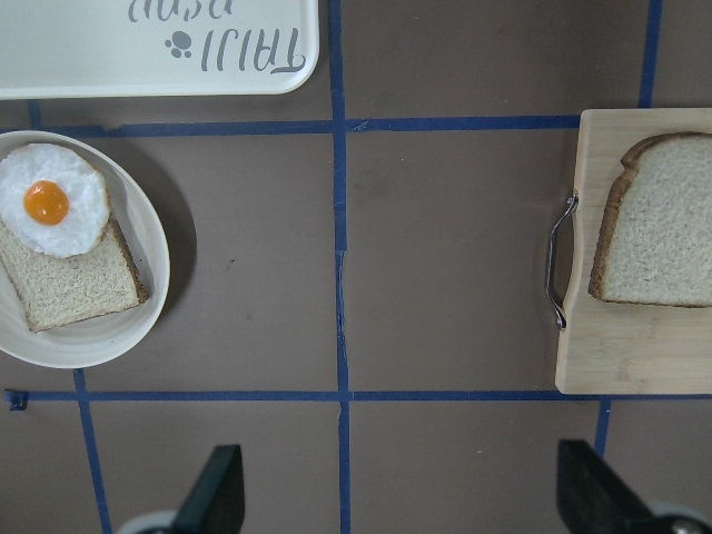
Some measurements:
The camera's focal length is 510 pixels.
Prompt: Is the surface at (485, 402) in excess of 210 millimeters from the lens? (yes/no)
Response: Yes

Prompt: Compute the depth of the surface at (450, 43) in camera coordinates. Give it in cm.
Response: Approx. 39.3 centimeters

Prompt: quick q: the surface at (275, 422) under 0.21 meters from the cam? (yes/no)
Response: No

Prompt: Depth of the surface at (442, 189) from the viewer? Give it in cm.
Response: Approx. 42.2 centimeters

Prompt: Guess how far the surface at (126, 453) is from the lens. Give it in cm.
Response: Approx. 49.7 centimeters

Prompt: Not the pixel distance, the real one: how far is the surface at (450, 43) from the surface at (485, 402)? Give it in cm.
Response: Approx. 30.9 centimeters

